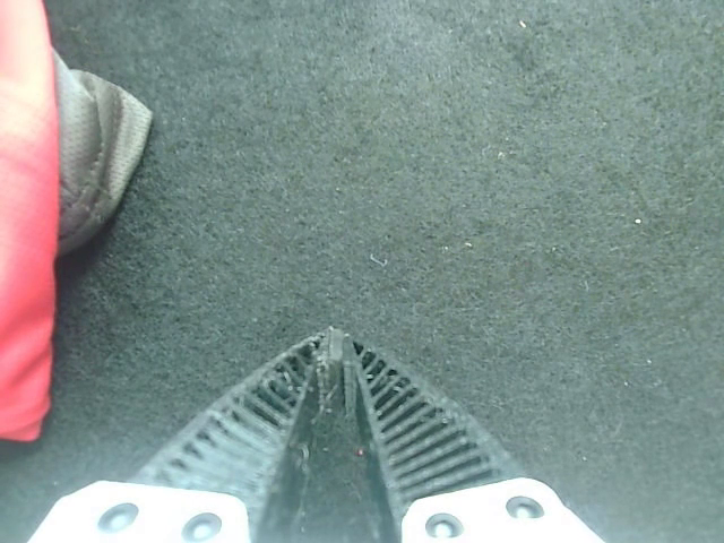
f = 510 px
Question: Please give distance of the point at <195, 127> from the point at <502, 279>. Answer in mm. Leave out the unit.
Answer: 108

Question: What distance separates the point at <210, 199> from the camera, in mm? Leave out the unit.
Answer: 165

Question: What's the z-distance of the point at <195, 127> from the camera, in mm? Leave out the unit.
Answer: 163

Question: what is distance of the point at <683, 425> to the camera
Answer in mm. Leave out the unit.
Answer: 159

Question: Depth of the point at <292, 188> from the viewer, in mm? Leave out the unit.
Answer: 163

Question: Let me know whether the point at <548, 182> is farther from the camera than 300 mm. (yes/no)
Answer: no

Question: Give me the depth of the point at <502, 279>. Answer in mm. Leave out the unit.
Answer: 161

